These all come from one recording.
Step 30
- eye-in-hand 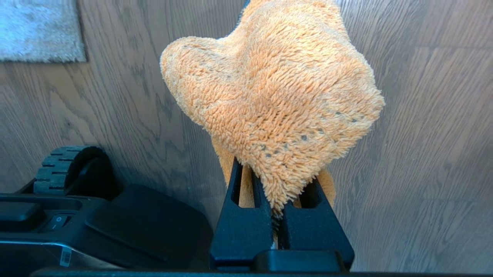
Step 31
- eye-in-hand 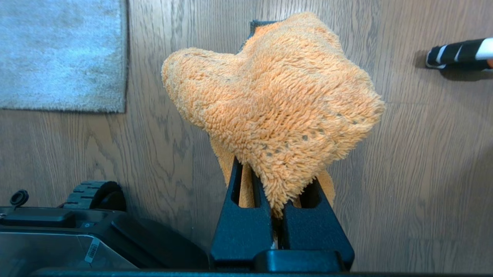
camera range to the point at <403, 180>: 55.9 centimetres.
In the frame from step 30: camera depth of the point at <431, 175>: 51.3 centimetres.
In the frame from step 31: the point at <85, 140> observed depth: 56.8 centimetres.
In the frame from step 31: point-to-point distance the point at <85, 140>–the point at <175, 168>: 21.8 centimetres.
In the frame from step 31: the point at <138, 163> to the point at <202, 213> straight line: 19.3 centimetres.
